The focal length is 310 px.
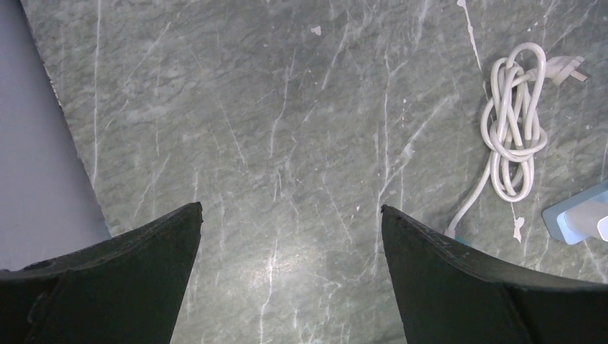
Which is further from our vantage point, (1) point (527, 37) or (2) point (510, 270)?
(1) point (527, 37)

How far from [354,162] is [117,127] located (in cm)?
29.6

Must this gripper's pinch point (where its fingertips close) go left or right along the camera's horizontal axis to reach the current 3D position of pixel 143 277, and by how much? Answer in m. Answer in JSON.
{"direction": "left", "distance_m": 0.044}

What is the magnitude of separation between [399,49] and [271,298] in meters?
0.35

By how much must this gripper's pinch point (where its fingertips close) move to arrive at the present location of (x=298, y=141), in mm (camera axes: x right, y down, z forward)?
(0, -57, 235)

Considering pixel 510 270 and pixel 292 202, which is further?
pixel 292 202

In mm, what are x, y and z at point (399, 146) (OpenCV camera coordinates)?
(120, -34, 387)

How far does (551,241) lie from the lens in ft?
1.33

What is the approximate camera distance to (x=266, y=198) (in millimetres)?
391

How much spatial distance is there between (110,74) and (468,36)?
17.26 inches

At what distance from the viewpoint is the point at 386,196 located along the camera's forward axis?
0.39 metres

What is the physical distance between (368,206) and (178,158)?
0.25 meters

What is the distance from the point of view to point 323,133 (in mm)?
383

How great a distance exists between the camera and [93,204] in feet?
1.27

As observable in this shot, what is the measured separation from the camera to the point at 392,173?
0.39 meters

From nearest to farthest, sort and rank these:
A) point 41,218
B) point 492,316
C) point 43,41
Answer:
1. point 492,316
2. point 41,218
3. point 43,41

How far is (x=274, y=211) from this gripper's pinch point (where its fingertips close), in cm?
24.7

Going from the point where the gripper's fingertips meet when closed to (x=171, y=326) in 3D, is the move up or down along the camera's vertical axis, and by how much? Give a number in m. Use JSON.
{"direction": "down", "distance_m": 0.041}

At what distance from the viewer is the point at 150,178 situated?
386 mm

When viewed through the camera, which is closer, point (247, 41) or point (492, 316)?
point (492, 316)

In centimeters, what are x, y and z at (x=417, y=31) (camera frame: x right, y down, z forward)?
(13.9, -17.3, 37.2)

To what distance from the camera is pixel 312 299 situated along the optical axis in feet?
1.33

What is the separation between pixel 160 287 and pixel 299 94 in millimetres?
307

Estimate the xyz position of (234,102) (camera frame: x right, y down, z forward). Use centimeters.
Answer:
(-8.4, -8.7, 37.8)

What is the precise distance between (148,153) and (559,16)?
53.1cm

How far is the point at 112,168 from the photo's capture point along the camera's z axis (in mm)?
384

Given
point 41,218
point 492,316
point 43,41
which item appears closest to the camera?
point 492,316
